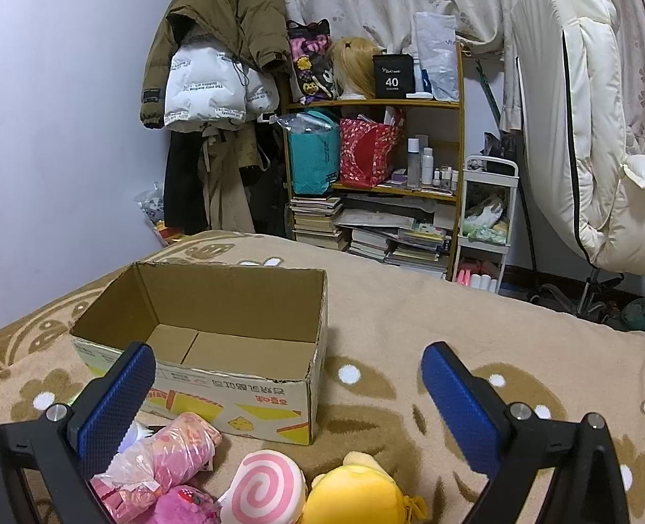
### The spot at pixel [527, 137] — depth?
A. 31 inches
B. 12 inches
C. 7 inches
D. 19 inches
A

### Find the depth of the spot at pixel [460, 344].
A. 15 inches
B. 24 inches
A

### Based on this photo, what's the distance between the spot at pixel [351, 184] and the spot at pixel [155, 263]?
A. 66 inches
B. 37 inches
B

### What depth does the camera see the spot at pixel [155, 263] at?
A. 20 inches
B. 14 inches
B

